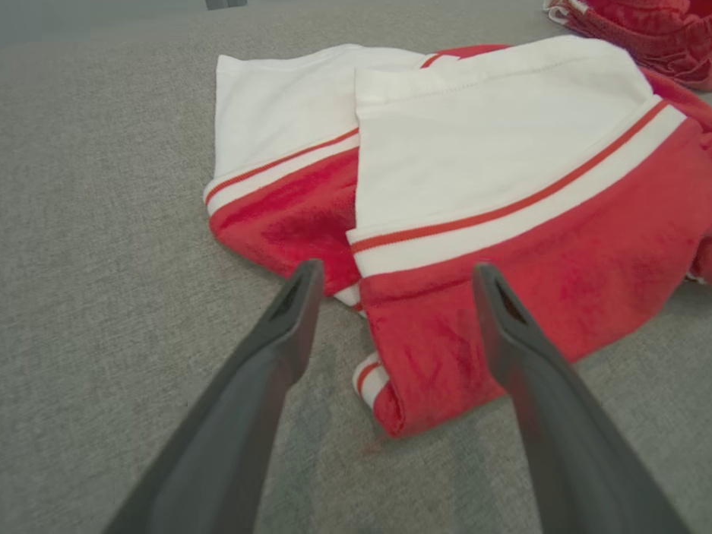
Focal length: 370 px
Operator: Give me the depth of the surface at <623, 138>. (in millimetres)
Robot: Around 133 mm.
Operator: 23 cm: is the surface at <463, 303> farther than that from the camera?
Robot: No.
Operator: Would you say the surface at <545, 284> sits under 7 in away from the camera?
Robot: Yes.
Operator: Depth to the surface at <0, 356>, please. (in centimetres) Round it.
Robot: Around 13 cm.
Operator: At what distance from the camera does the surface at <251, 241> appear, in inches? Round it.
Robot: Around 6 in.
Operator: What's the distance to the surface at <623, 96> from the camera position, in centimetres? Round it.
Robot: Around 15 cm.
